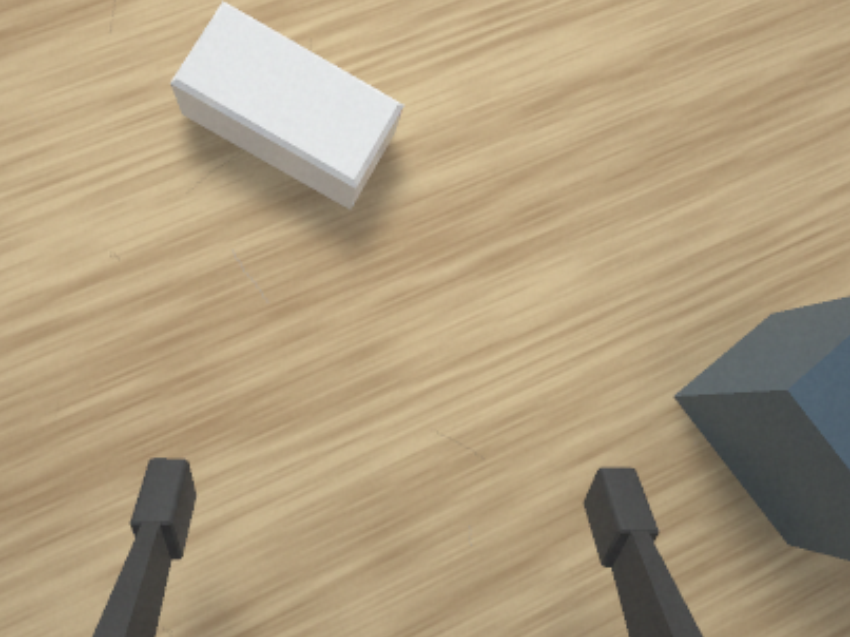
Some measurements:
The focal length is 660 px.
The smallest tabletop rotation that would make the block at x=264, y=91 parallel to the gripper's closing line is 28°.
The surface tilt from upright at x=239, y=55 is 90°.
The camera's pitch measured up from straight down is 14°.
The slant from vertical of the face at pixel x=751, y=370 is 0°.
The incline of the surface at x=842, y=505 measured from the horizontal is 90°.
